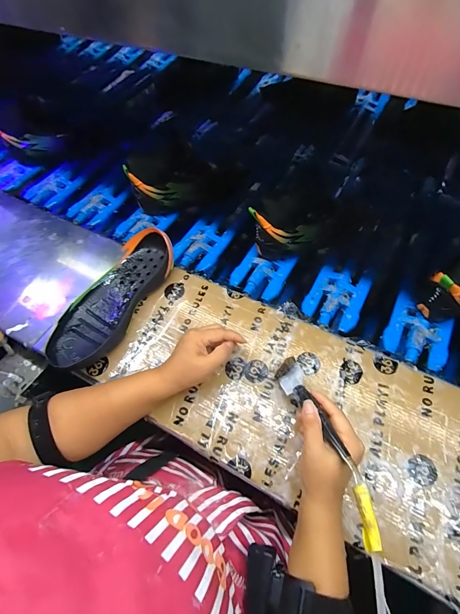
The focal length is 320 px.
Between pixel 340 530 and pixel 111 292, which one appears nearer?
pixel 340 530

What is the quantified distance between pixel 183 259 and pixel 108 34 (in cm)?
34.4

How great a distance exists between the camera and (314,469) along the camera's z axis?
12.79 inches

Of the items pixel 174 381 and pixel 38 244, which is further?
pixel 38 244

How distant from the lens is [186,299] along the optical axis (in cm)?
53.5

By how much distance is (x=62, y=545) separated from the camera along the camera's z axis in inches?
8.22

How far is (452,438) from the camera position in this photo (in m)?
0.392

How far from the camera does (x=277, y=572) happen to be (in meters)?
0.337

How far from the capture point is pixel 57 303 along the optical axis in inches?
22.45

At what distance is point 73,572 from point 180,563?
7.2cm

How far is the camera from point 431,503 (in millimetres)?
361

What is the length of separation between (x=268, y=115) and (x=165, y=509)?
3.200ft

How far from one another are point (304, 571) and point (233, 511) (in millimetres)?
102

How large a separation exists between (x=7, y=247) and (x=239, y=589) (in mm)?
691

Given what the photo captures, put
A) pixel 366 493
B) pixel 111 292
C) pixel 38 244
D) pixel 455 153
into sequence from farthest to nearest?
1. pixel 455 153
2. pixel 38 244
3. pixel 111 292
4. pixel 366 493

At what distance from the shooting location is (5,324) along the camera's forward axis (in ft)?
1.800

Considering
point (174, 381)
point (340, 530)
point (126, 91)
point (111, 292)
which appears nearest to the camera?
point (340, 530)

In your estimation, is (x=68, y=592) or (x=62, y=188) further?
(x=62, y=188)

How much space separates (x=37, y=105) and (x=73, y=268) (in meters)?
0.448

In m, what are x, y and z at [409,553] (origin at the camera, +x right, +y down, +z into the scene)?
(0.196, 0.268, 0.341)

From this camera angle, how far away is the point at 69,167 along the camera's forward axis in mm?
817

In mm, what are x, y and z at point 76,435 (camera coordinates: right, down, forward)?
(-178, 150, 377)

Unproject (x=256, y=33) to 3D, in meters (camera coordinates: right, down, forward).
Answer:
(0.024, -0.242, 0.285)
